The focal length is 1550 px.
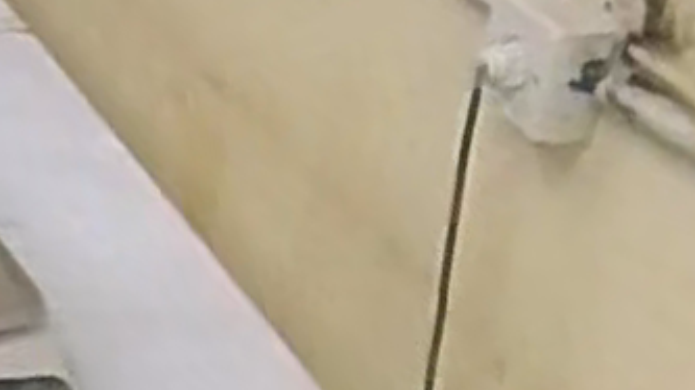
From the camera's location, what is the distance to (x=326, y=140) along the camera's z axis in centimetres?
149.9

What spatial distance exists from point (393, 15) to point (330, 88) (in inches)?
4.77

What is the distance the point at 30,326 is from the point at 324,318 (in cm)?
60.1

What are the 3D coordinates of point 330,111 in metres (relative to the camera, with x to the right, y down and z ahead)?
(-0.016, -0.079, 1.479)

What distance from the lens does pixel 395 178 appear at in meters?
1.474

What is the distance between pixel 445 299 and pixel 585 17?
0.850ft

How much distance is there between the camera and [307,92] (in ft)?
4.871

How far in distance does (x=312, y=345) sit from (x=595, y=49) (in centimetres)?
59.7

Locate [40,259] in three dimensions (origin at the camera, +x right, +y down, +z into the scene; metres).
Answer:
(-0.265, 0.056, 1.325)

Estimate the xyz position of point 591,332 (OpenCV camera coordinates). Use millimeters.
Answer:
(175, 99, 1146)

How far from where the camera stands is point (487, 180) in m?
1.190

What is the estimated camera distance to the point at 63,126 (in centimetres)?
141.9

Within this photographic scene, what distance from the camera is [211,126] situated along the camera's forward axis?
61.46 inches

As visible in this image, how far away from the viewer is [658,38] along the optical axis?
106.5cm

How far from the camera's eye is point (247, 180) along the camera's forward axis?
1572mm

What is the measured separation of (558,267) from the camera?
116.0 cm
